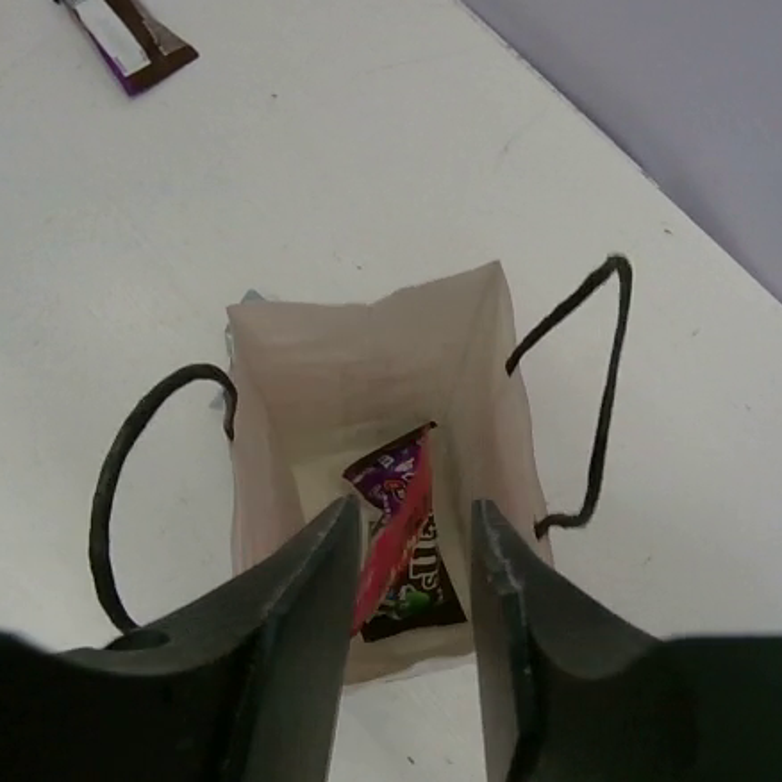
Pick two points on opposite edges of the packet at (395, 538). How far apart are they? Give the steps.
True size: about 10.4 cm
Edge pixels: (380, 448), (410, 629)
Size in the image = sqrt((410 - 380)^2 + (629 - 448)^2) = 183 px
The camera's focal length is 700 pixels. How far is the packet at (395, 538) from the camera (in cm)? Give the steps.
Depth = focal length * true size / size in the image = 700 * 10.4 / 183 = 39.8 cm
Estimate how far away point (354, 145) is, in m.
0.508
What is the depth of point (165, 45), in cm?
50.6
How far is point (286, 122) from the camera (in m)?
0.509
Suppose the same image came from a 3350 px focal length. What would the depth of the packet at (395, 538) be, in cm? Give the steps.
Depth = focal length * true size / size in the image = 3350 * 10.4 / 183 = 190.4 cm
